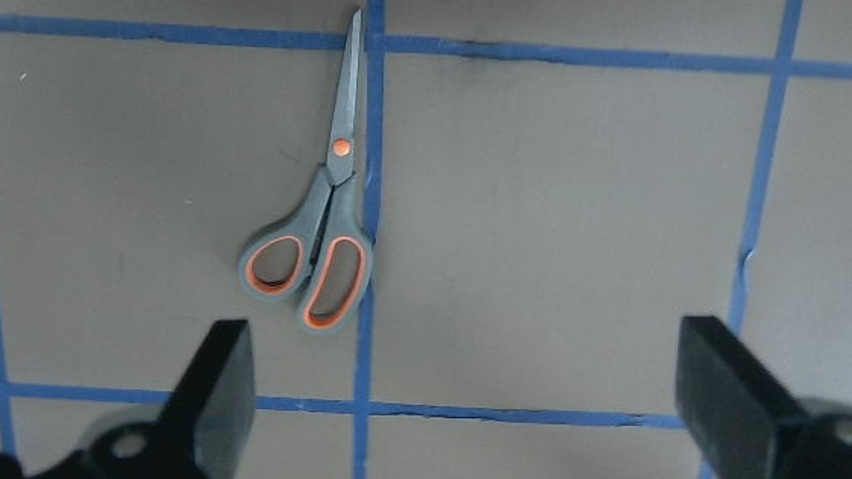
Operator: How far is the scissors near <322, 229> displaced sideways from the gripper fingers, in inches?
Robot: left by 3.0 in
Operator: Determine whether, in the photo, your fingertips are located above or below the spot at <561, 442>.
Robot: above
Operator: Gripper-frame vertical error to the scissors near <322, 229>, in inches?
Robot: down by 2.5 in
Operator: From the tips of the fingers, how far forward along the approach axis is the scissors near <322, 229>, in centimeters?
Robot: roughly 27.8 cm
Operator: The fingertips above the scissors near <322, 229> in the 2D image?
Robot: no
